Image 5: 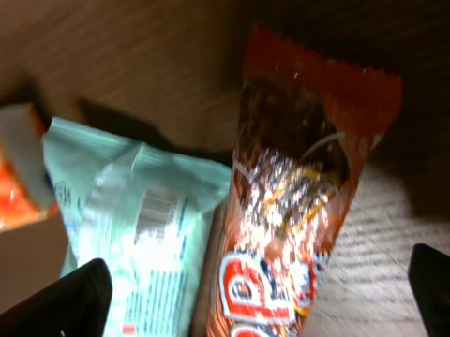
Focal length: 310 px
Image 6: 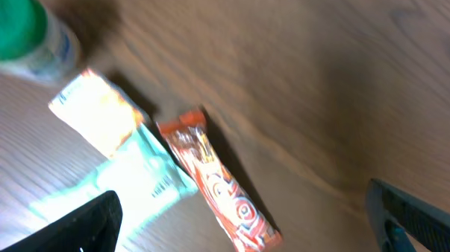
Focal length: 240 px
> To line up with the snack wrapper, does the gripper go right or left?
left
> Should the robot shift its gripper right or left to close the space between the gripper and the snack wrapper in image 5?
left
